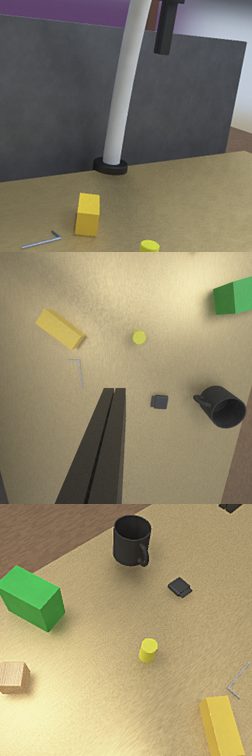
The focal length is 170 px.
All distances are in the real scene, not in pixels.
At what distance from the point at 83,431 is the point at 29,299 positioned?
1.223ft

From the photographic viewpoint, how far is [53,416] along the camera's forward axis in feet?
1.69

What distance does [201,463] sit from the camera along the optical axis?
0.56 m

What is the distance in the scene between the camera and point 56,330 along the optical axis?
39.6 cm

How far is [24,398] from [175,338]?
17.32 inches

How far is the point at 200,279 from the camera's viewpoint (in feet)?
1.29

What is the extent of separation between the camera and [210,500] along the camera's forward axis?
24.01 inches

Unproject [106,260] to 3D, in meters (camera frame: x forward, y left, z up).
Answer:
(0.387, 0.041, 0.260)

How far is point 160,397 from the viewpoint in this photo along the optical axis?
47.5 cm

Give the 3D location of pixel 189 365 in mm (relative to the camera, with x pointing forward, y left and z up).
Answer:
(457, -168, 34)

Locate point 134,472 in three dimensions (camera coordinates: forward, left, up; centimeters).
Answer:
(57.5, -3.0, -31.2)

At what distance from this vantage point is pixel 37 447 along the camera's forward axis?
550mm

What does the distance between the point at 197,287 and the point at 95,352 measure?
0.29 m

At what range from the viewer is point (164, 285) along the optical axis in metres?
0.40

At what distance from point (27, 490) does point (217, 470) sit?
640 mm

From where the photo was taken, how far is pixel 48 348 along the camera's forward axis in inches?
17.82
